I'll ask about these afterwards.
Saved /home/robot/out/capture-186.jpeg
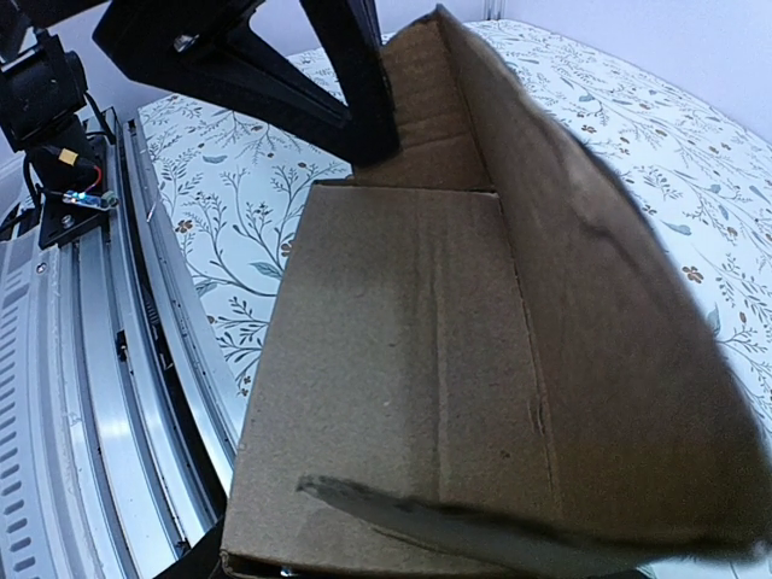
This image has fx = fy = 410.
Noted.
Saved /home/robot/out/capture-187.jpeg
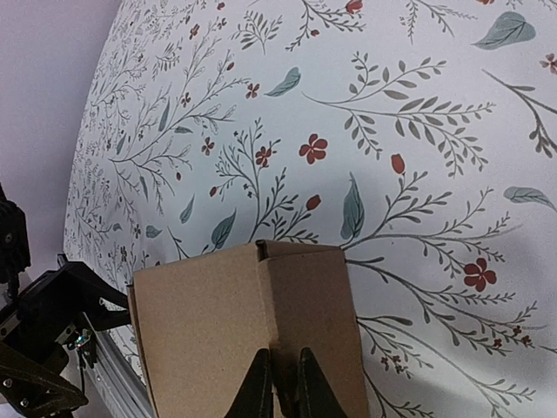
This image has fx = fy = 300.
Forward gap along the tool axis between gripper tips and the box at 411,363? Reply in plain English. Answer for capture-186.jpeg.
Looks like 6 mm.
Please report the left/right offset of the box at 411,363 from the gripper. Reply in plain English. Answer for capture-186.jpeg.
Roughly 3 mm to the right for the box at 411,363.
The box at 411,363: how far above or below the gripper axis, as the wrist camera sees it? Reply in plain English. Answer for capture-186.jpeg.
38 mm up.
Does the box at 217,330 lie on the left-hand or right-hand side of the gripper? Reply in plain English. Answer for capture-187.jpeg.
For the box at 217,330, it's left.
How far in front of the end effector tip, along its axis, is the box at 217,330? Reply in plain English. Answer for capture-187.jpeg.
The box at 217,330 is 15 mm ahead.
